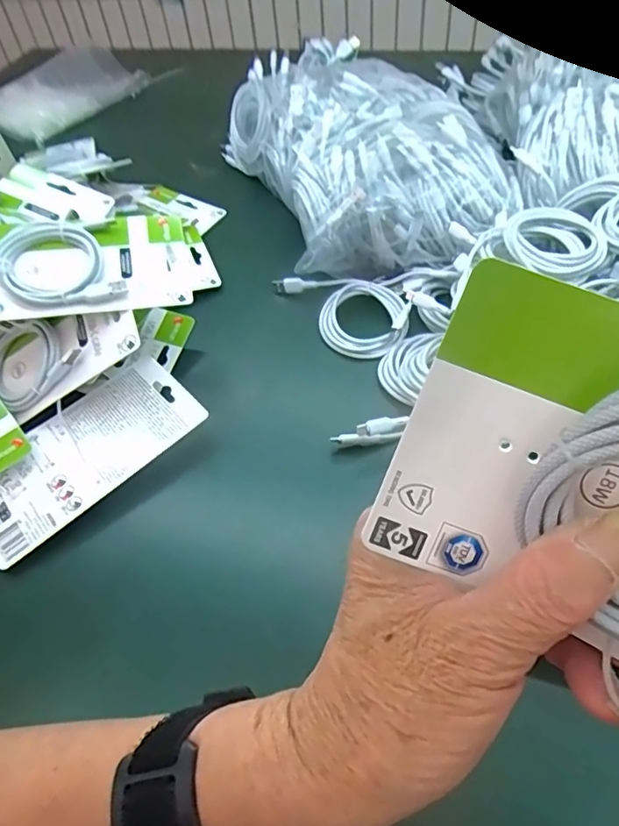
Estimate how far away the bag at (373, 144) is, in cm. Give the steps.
Edge pixels: (223, 157), (502, 157)
True size ≈ 29.7 cm
Size in pixels = 502 − 223 = 279 px
Focal length ≈ 560 px
Distance from the camera = focal length × true size / size in pixels = 560 × 29.7 / 279 = 59.6 cm
